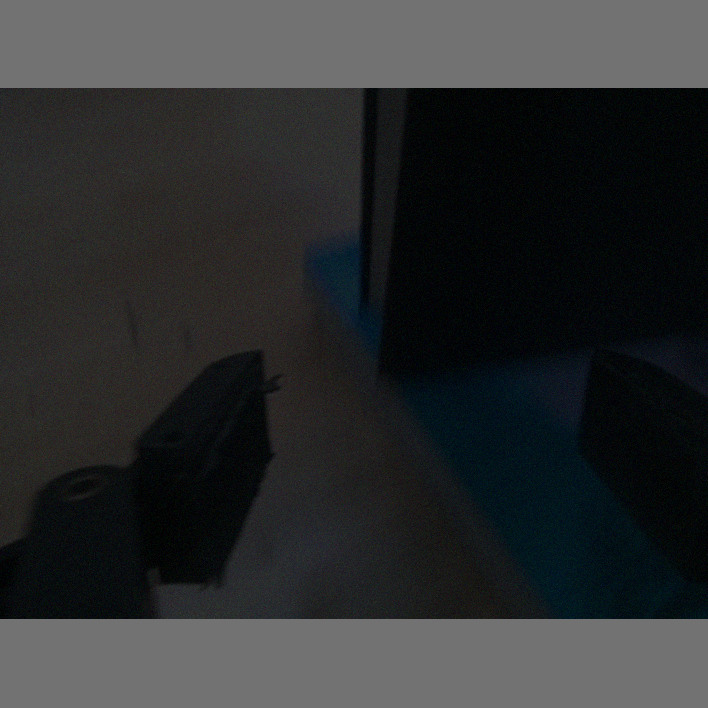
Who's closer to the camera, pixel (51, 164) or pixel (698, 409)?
Pixel (698, 409) is in front.
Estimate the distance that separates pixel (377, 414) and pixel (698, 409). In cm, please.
Best guess: 12.2 cm.
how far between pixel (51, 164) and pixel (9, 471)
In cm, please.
Looks like 20.9 cm.
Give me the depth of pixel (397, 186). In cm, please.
Close to 11.3 cm.
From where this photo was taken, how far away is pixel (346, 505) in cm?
Around 17.1 cm.
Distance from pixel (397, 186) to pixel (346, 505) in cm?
Roughly 11.0 cm in a straight line.
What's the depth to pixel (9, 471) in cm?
17.8 cm or so.
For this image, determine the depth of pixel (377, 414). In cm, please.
Close to 18.4 cm.
